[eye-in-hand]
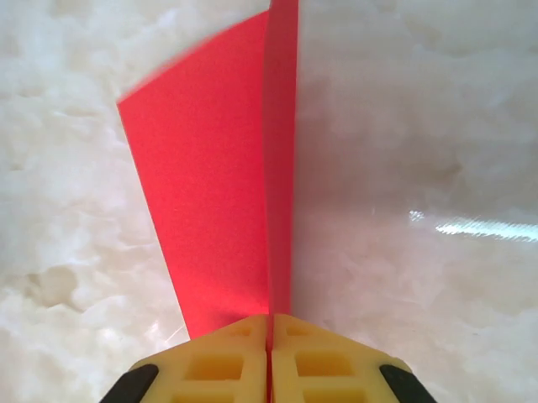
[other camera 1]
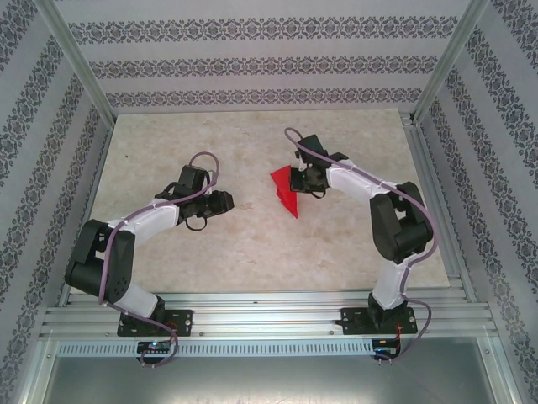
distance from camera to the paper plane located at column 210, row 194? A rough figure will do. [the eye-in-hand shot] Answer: 162 millimetres.
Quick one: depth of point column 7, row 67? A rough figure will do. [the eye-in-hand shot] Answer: 193 millimetres.
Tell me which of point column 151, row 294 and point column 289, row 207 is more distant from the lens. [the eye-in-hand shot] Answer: Point column 151, row 294.
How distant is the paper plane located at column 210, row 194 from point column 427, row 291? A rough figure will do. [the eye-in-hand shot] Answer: 107 millimetres.
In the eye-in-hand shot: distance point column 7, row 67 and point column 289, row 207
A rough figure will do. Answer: 188 millimetres.
